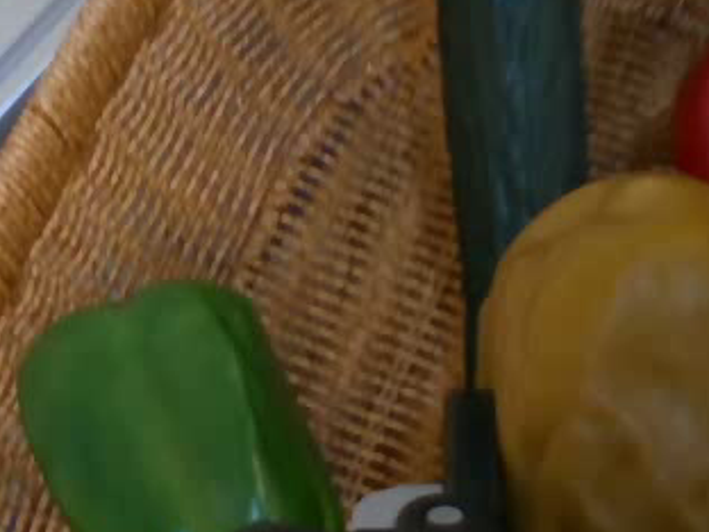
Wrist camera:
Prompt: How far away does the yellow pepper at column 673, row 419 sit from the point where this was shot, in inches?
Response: That's 6 in.

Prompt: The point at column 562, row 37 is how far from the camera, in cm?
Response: That's 35 cm.

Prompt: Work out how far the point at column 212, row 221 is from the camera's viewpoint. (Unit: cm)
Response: 42 cm, roughly.

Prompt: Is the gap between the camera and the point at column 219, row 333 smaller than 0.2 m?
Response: No.

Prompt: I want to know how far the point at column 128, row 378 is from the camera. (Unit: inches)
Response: Depth: 13 in.

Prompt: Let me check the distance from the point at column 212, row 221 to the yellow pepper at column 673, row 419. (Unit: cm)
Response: About 28 cm.

